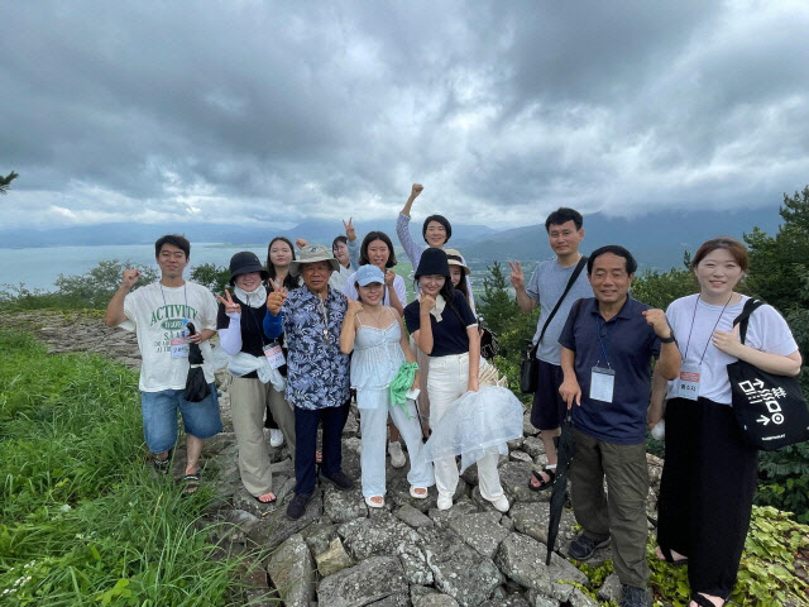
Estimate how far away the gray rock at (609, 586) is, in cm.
258.8
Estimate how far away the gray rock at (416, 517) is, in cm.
332.6
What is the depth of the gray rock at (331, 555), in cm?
294.7
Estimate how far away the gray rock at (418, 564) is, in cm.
285.2
